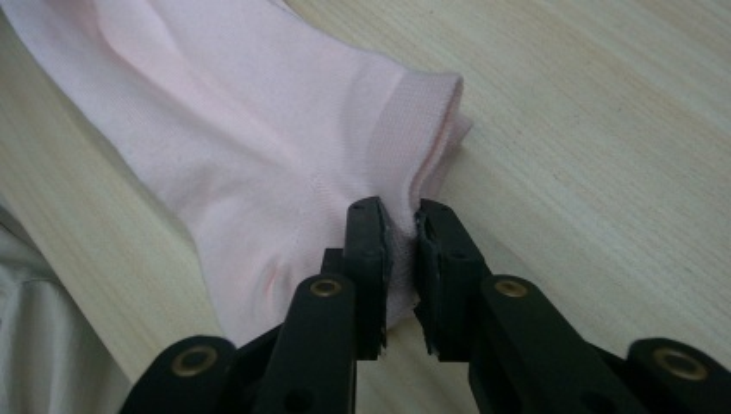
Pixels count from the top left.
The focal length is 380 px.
1. Say the depth of pixel (x=307, y=176). Use m.
about 0.104 meters
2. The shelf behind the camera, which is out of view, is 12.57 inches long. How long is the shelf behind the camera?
The shelf is 12.57 inches long.
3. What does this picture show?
A black two-fingered gripper is closing on the cuff end of a pale pink sock lying on a light wood-grain surface.
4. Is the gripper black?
Yes, the gripper is black.
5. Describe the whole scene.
A light-coloured surface with a wood-grain pattern fills most of the view, with a pale pink sock lying across it. Two black gripper jaws with brass-coloured fittings reach in from the bottom and meet around the sock near its opening. Some greyish fabric is visible at the lower left, beyond the edge of the surface.
6. Please tell me the depth of pixel (x=628, y=244) as seen from the camera. Use m.
about 0.114 meters
7. am i right that pixel (x=300, y=302) is further from camera than the sock at (x=261, y=130)
True or false?
false
8. How do pixel (x=280, y=287) and pixel (x=64, y=181) compare, which is closer to the camera?
pixel (x=280, y=287)
